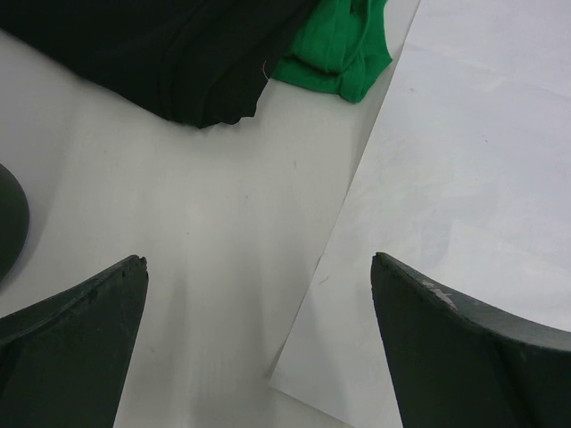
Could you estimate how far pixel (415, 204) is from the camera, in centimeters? 22.7
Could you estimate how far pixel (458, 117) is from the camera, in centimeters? 26.1
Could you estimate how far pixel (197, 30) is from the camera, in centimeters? 21.3
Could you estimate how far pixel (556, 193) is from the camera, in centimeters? 23.9
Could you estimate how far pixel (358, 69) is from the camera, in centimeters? 25.4
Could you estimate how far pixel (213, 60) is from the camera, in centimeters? 21.1
